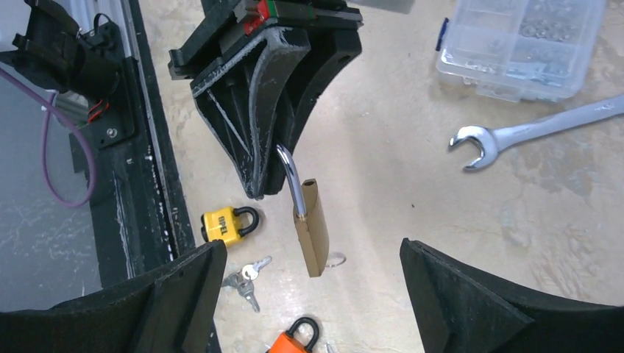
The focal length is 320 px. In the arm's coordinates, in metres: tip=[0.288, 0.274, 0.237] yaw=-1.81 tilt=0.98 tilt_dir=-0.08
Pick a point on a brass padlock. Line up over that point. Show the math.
Brass padlock: pixel (310, 226)
Where the gripper would land: (358, 256)
Offset right in the image ≈ -0.018 m
Offset up in the image ≈ 0.021 m
Image right, in the arm's axes = (cos(yaw), sin(yaw)) = (cos(-1.81), sin(-1.81)) = (-0.237, -0.972)
Image up, in the arm's axes = (-sin(yaw), cos(yaw)) = (0.972, -0.237)
Move = offset right × image right + offset up × image up = -0.018 × (-0.237, -0.972) + 0.021 × (0.972, -0.237) = (0.025, 0.013) m
New position = tip + move = (0.288, 0.274) + (0.025, 0.013) = (0.313, 0.287) m
Distance to move = √(0.025² + 0.013²) = 0.028 m
Already lined up (within 0.02 m)? 0.028 ≥ 0.02, so no
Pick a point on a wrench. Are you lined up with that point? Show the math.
Wrench: pixel (492, 141)
Where the gripper would land: (358, 256)
Offset right in the image ≈ 0.150 m
Offset up in the image ≈ 0.119 m
Image right, in the arm's axes = (cos(yaw), sin(yaw)) = (cos(-1.81), sin(-1.81)) = (-0.237, -0.972)
Image up, in the arm's axes = (-sin(yaw), cos(yaw)) = (0.972, -0.237)
Move = offset right × image right + offset up × image up = 0.150 × (-0.237, -0.972) + 0.119 × (0.972, -0.237) = (0.080, -0.174) m
New position = tip + move = (0.288, 0.274) + (0.080, -0.174) = (0.368, 0.100) m
Distance to move = √(0.080² + (-0.174)²) = 0.192 m
Lined up (within 0.02 m)? 0.192 ≥ 0.02, so no
